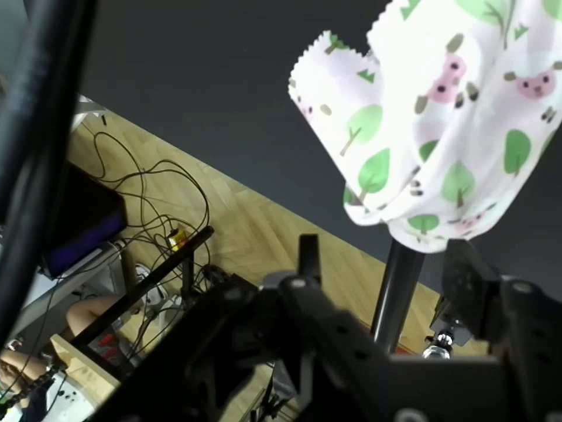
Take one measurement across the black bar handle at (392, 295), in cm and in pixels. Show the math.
Actual size ≈ 2.0 cm
Edge pixels: (379, 292), (411, 301)
Size in pixels = √((411 − 379)² + (301 − 292)²) = 33 px
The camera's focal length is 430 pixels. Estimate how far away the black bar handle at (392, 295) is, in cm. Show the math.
Distance = focal length × actual size ÷ size in pixels = 430 × 2.0 ÷ 33 = 26.1 cm
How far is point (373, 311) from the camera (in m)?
1.907
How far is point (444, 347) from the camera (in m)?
0.500
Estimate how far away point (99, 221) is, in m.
2.404
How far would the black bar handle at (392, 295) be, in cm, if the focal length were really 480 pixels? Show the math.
Distance = focal length × actual size ÷ size in pixels = 480 × 2.0 ÷ 33 = 29.1 cm
